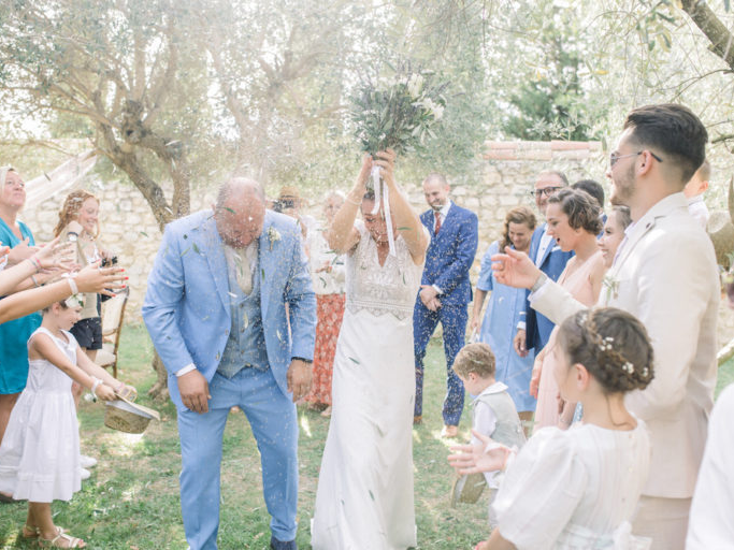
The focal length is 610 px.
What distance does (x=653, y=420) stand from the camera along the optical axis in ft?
7.33

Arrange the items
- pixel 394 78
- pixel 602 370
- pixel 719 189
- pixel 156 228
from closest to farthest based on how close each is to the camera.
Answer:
pixel 602 370 < pixel 394 78 < pixel 719 189 < pixel 156 228

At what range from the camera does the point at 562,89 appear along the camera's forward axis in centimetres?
536

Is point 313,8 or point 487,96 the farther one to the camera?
point 487,96

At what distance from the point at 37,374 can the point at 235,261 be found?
1.73 meters

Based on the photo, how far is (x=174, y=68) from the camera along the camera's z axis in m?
6.51

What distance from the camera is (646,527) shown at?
224 centimetres

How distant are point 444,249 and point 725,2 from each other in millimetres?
4437

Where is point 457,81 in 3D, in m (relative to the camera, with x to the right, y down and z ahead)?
(0.96, -2.07, 6.56)

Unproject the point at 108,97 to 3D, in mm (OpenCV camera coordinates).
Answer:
(-3277, -2250, 7667)

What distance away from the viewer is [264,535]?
4.31m

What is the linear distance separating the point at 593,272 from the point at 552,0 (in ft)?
6.33

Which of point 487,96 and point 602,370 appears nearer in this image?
point 602,370

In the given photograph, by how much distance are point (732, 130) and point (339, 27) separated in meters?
3.92

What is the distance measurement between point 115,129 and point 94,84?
0.54m

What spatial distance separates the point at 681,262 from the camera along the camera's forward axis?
2154 millimetres

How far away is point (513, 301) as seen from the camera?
567 cm

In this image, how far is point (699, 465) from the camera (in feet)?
7.30

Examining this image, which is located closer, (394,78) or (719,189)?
(394,78)

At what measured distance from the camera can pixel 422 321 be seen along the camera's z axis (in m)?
6.93

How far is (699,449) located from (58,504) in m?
4.42

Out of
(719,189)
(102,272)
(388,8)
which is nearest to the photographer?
(102,272)

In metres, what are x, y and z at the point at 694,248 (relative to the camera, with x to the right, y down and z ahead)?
(1.15, -0.09, 2.17)
